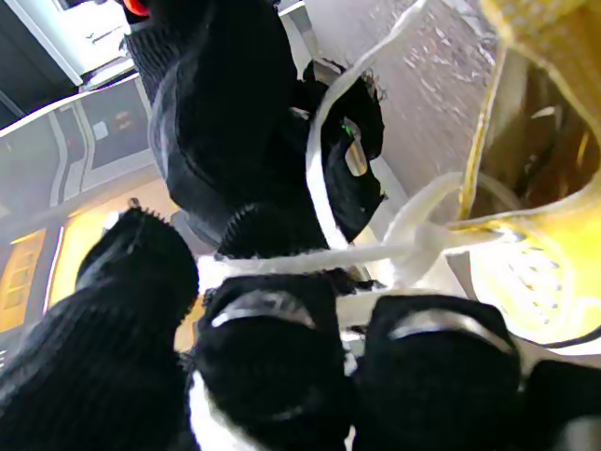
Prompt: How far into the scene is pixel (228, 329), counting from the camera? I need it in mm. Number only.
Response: 93

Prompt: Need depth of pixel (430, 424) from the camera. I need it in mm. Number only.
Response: 84

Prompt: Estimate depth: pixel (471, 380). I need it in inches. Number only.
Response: 3.4

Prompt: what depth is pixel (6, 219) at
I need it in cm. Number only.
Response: 91.1

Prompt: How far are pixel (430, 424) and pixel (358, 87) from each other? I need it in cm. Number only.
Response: 14.7

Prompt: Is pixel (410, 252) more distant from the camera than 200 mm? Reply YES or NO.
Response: NO

